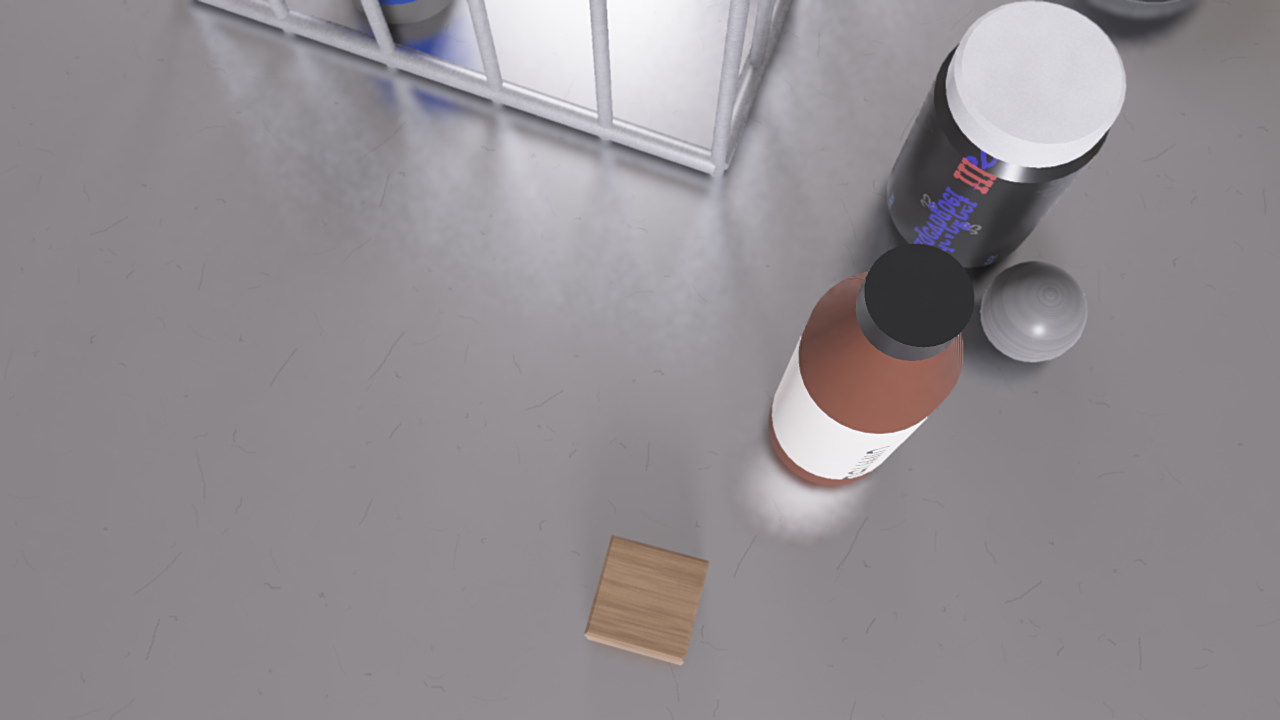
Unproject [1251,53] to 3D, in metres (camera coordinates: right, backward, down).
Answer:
(0.272, -0.505, -0.136)

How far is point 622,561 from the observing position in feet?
1.33

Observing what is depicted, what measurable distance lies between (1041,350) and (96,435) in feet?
1.23

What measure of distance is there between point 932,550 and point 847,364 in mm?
140

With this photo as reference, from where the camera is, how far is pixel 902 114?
0.50 m

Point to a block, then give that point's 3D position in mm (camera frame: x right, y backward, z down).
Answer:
(646,600), at (2, -402, 85)

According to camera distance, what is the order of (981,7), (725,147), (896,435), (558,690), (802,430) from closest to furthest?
(896,435) < (802,430) < (558,690) < (725,147) < (981,7)

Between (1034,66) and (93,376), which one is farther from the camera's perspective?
(93,376)

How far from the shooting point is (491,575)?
44.1cm

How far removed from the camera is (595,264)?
0.48 meters

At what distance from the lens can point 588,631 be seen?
39.9 centimetres

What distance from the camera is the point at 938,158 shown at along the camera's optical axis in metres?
0.41

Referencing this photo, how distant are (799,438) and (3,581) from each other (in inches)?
12.23

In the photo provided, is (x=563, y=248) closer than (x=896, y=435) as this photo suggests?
No

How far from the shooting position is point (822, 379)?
0.35 meters

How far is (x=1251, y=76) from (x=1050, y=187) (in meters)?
0.17

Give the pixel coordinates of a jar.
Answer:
[1005, 130]

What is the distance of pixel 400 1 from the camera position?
494 mm

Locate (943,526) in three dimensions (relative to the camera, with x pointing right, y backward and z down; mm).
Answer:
(119, -446, 65)
